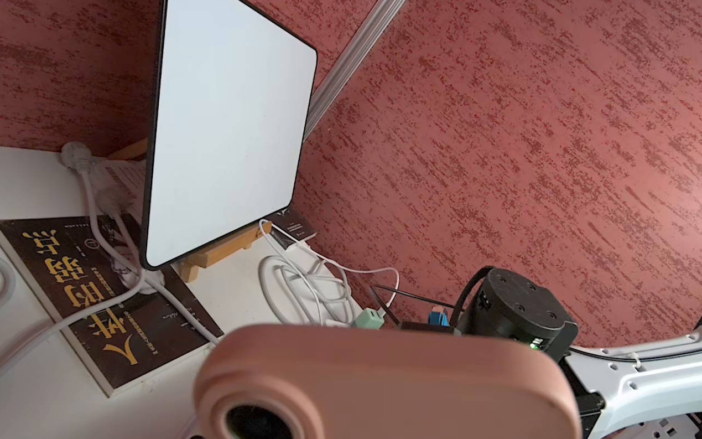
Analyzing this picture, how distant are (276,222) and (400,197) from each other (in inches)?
10.72

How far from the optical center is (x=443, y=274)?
796 mm

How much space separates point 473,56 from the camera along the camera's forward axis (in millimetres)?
752

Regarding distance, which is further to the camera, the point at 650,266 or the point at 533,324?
the point at 650,266

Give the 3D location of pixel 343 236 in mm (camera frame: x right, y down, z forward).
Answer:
(-15, 39, 894)

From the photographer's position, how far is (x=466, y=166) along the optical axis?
767mm

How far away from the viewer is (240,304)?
0.567m

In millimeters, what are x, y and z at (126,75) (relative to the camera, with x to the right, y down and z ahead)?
(-302, -181, 541)

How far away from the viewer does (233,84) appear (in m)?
0.487

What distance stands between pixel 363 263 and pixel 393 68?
1.362ft

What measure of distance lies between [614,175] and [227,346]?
791 mm

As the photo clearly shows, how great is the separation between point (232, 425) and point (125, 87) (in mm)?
602

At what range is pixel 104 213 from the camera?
50.3 centimetres

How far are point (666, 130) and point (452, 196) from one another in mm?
393

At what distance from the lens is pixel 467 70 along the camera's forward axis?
0.759m

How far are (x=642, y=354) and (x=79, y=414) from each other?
0.511m

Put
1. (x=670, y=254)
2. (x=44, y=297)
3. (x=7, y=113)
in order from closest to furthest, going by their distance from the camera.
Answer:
(x=44, y=297) → (x=7, y=113) → (x=670, y=254)

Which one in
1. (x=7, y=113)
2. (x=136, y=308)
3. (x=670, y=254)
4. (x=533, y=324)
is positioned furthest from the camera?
(x=670, y=254)

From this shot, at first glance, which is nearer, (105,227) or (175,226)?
(175,226)

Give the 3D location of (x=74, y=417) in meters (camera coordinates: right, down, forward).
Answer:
(-0.235, 0.159, 0.335)

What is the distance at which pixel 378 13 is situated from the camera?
80.1cm

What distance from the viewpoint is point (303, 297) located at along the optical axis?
68.0 centimetres
